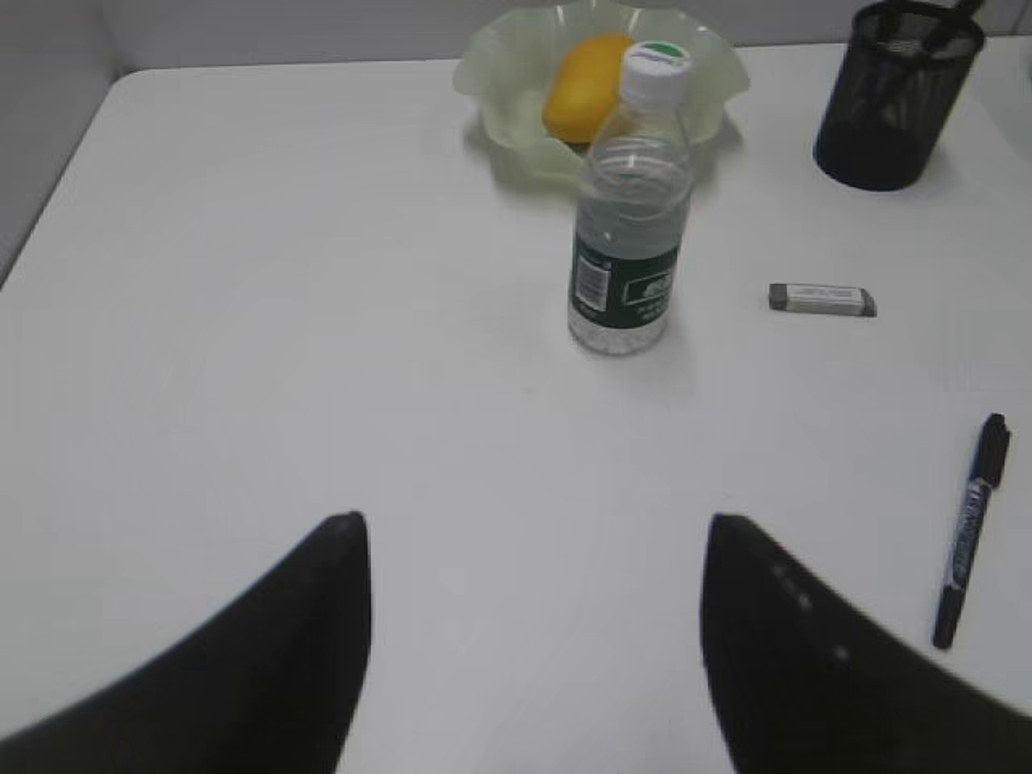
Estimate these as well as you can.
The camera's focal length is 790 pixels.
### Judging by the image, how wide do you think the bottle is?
It's about 5.3 cm across.

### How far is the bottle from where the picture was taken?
It's about 37.6 cm away.

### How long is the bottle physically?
around 17.0 cm

